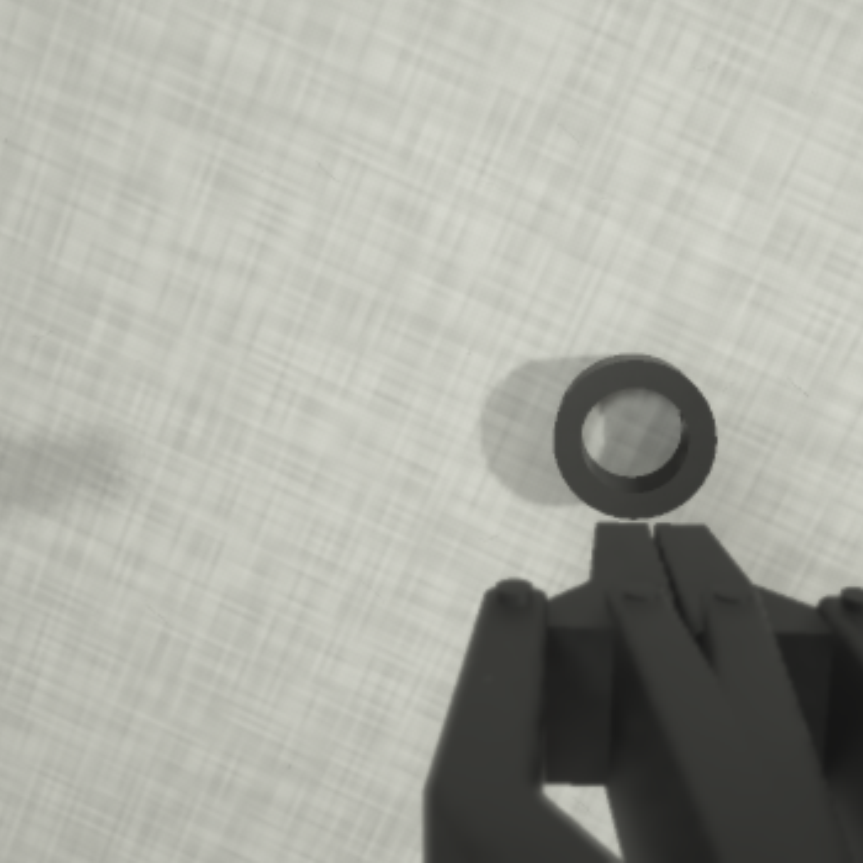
the surface at (104, 805) horizontal side vs hand: Left
the surface at (398, 188) horizontal side vs hand: Left
camera-to-roll of tape at pixel (647, 486) distance: 9in
